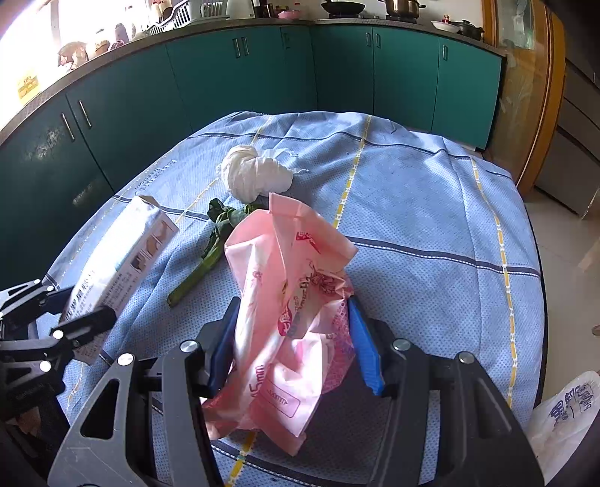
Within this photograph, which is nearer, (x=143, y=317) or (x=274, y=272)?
(x=274, y=272)

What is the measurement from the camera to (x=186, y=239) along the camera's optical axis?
0.194 meters

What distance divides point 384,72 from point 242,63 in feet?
3.006

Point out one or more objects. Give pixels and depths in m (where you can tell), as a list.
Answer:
- crumpled pink plastic bag (293, 296): 0.103 m
- cloth (431, 210): 0.185 m
- white plastic bag (563, 416)

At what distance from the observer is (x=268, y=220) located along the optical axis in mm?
114

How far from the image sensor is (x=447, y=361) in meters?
0.067

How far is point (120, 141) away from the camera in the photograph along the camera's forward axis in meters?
0.493

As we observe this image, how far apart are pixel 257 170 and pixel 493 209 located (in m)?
0.236

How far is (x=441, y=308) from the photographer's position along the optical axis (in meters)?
0.127

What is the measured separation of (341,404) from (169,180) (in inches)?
12.59

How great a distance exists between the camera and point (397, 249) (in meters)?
0.163

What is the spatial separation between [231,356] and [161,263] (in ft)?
0.435

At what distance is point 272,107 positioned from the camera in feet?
3.592

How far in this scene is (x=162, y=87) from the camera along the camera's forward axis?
0.535 m

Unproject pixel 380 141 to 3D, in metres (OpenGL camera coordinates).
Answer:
(0.110, 0.133, -0.269)

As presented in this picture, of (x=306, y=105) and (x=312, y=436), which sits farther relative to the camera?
(x=306, y=105)

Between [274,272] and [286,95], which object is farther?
[286,95]

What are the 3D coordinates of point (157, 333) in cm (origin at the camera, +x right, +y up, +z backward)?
(-10.3, -6.7, -13.9)
